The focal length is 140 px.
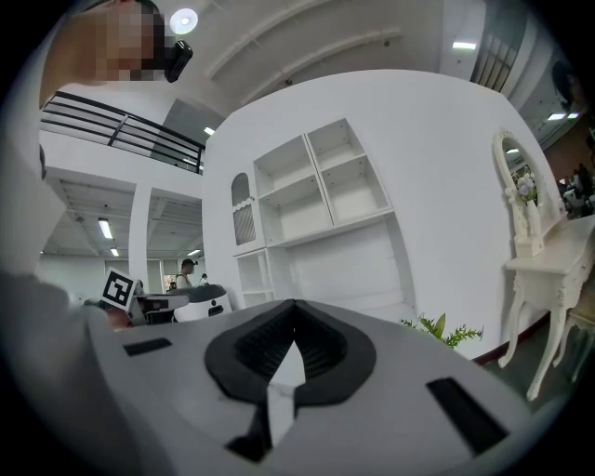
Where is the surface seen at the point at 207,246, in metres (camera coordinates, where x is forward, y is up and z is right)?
(1.696, -0.189, -1.194)

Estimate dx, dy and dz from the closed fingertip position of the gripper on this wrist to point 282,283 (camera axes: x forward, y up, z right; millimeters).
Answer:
(740, -262, -84)

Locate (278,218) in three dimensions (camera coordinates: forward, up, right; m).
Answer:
(1.041, 0.104, -0.137)

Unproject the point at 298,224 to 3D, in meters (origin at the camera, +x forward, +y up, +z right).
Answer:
(1.010, 0.060, 0.016)

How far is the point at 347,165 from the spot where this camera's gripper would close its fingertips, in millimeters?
779

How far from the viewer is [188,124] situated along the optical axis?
3.15 metres

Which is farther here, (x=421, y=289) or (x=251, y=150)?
(x=251, y=150)

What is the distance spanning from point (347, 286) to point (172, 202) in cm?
270.3

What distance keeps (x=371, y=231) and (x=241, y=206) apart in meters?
0.87

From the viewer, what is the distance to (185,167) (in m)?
2.05

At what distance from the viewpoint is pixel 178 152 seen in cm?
181.1

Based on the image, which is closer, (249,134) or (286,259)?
(286,259)

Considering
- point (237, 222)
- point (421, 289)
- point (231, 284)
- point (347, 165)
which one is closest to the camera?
point (421, 289)

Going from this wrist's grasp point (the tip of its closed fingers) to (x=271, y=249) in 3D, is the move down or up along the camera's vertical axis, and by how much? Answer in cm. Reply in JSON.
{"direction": "down", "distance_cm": 4.9}

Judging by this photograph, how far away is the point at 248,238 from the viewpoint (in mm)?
867

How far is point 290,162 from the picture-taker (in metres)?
1.03

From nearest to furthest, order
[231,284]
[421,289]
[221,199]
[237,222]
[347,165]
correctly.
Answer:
[421,289]
[347,165]
[237,222]
[231,284]
[221,199]

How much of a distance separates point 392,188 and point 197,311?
1603mm

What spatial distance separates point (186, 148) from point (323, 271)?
3051 mm

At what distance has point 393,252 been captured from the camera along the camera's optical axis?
74.4 cm

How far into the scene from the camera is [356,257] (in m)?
0.84

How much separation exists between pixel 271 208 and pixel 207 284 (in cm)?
93.2

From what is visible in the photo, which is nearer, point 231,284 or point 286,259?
point 286,259

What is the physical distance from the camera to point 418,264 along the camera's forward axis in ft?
1.62

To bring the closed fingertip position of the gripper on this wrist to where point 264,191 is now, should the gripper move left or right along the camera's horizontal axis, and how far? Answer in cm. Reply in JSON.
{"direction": "left", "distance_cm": 22.3}

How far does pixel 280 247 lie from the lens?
0.94 m

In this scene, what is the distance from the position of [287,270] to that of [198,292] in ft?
2.69
